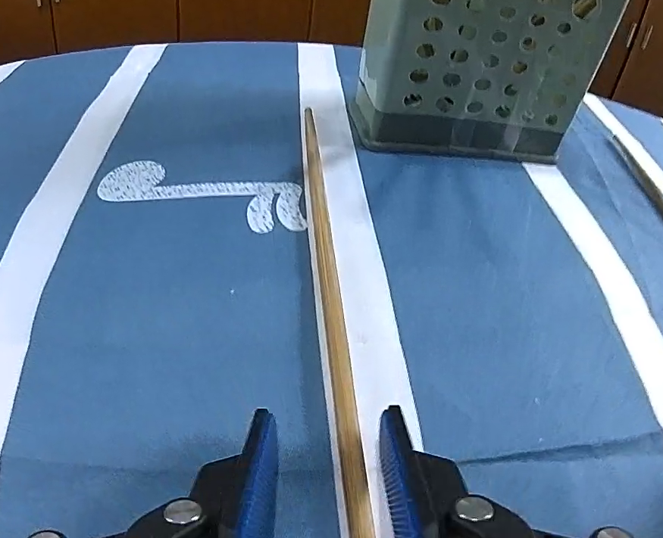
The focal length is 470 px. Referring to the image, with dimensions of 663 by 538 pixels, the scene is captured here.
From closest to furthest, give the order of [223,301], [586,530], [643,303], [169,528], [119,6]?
[169,528], [586,530], [223,301], [643,303], [119,6]

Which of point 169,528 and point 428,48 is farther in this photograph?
point 428,48

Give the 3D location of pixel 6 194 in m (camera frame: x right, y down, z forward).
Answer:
(-0.161, -0.040, 0.190)

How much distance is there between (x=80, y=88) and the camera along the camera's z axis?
270 mm

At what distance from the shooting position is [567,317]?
0.583 ft

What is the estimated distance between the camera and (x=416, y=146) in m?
0.24

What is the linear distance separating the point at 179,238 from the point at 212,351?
0.186 feet

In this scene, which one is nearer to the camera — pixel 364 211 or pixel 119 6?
pixel 364 211

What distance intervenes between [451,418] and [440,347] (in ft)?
0.09

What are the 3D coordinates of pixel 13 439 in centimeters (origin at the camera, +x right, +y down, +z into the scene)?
(-9.9, 5.1, 11.3)

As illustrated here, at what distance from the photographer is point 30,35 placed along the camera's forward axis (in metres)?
1.05

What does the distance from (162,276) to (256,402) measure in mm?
63

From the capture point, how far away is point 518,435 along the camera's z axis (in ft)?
0.45

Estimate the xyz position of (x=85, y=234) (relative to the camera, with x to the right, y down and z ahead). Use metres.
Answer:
(-0.103, -0.016, 0.177)

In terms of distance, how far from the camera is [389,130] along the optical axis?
239mm

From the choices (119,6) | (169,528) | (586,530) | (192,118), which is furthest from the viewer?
(119,6)

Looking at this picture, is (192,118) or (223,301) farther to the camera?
(192,118)

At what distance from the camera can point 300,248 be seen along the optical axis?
18.5cm

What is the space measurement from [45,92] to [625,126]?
47.5cm

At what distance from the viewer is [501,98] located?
0.23m

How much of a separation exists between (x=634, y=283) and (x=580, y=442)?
10.6 cm

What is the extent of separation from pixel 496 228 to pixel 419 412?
10.9 centimetres

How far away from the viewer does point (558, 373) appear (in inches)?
6.18
